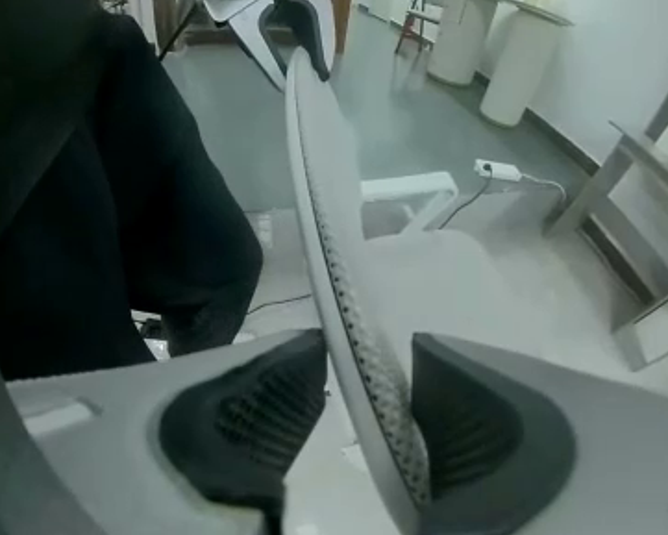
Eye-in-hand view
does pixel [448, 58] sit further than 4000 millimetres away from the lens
Nope
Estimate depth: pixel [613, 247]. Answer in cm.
Close to 119.0 centimetres.
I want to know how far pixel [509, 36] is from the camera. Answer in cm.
Maybe 107.3 centimetres.
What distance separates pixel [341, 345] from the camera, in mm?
Estimated at 113 millimetres.
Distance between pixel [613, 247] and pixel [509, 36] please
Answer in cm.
144.4 centimetres
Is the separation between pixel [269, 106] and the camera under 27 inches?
Nope
